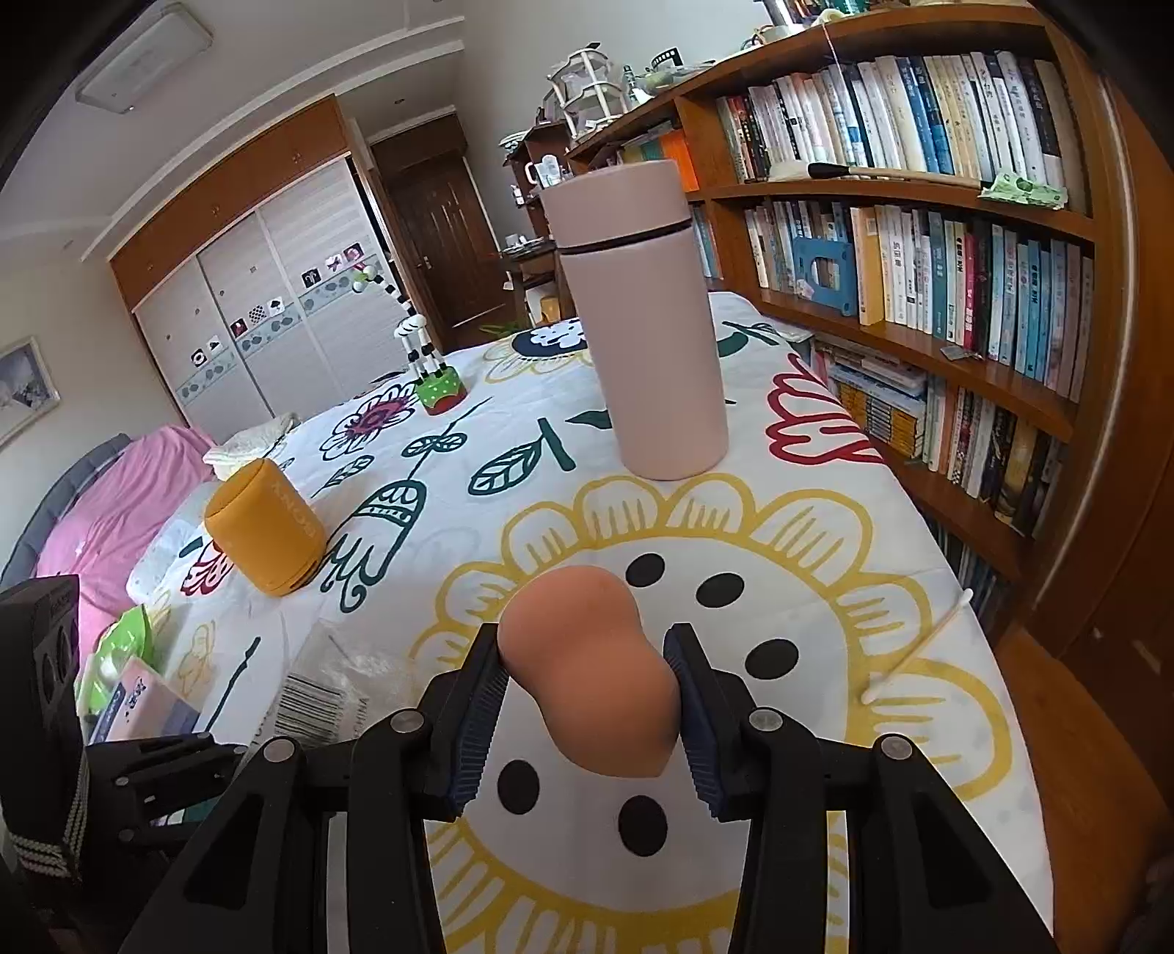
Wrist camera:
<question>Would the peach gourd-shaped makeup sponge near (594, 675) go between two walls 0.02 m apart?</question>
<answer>no</answer>
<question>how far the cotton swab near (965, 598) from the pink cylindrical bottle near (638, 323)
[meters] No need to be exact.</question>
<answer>0.18 m</answer>
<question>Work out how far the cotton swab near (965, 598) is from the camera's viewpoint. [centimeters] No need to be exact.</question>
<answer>13 cm</answer>
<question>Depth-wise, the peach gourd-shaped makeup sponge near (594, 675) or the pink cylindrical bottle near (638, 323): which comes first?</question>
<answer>the peach gourd-shaped makeup sponge</answer>
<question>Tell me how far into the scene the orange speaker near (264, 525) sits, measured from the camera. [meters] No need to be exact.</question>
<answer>0.24 m</answer>
